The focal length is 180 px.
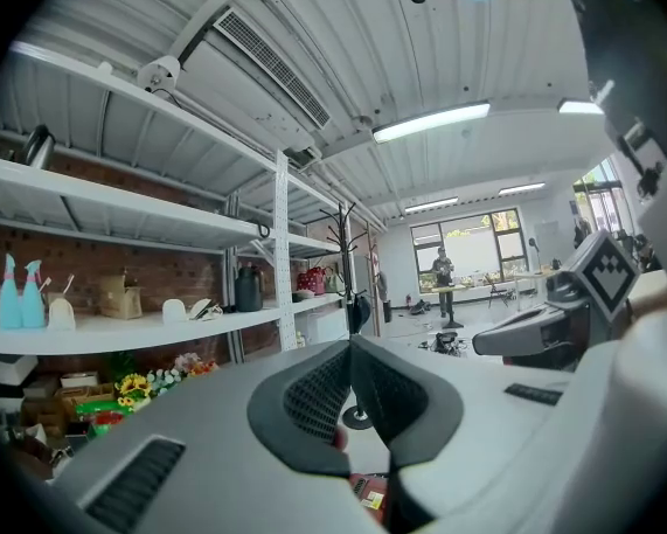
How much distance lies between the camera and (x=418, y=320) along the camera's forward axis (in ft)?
11.784

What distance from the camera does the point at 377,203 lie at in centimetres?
355.7

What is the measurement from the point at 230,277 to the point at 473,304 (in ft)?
17.542

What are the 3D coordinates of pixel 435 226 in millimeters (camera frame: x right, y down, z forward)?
(3086, -1227, 4767)

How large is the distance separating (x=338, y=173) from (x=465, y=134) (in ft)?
6.599

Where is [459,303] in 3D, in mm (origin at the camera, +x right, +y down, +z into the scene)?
(3579, 1089, 4310)

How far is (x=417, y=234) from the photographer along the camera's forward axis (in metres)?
4.980

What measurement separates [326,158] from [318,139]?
0.261 meters

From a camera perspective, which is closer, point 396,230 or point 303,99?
point 303,99

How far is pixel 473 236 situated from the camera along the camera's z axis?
426.9cm

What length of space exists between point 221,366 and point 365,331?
1.828 meters

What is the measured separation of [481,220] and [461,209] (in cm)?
72.3

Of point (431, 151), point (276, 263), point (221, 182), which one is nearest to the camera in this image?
point (276, 263)

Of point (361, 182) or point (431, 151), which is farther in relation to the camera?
point (361, 182)

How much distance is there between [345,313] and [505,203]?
584.3 cm

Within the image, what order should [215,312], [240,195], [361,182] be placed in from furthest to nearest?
[361,182]
[240,195]
[215,312]

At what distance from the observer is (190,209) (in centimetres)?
53.2

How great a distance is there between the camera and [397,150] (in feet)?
6.906

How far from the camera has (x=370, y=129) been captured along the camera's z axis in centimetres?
145.7

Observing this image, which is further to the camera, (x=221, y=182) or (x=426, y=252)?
(x=426, y=252)

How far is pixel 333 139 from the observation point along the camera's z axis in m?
1.881

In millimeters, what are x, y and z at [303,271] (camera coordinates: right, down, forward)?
(-352, 55, 2031)

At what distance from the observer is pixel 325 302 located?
1.276 metres
